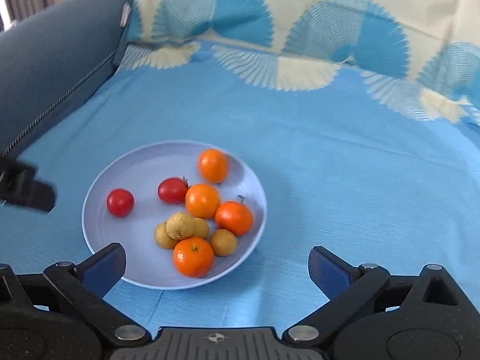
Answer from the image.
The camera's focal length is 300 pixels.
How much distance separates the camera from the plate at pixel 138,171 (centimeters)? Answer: 35.0 centimeters or so.
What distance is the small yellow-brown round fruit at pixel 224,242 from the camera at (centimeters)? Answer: Looks like 27.2 centimeters.
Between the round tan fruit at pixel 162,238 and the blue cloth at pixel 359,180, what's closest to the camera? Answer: That's the round tan fruit.
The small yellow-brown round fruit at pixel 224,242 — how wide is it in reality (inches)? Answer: About 1.0 inches across.
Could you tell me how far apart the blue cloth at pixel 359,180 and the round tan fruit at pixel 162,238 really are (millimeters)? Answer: The distance is about 255 millimeters.
